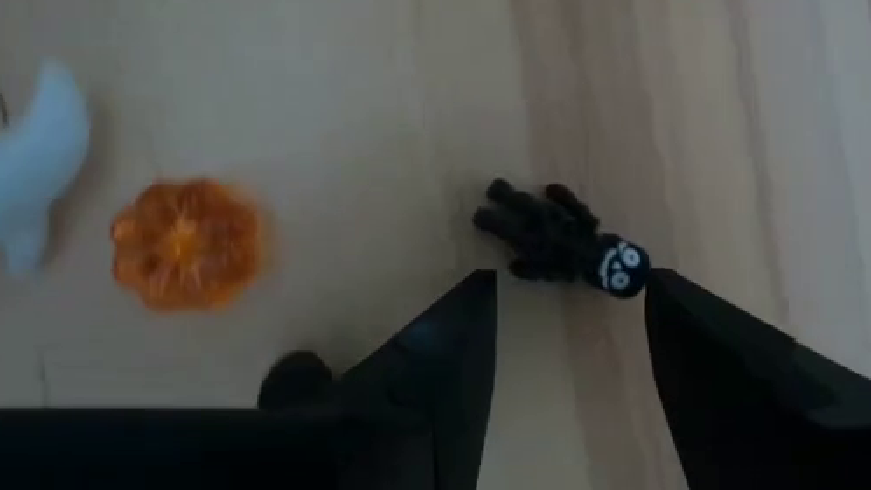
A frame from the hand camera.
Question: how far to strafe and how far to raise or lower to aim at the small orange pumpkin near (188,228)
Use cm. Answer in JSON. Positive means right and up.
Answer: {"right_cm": -6.6, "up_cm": 1.7}

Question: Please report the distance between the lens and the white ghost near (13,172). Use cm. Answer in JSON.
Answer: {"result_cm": 9.4}

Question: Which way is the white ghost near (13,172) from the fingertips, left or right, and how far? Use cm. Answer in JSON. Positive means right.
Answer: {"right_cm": -9.4}

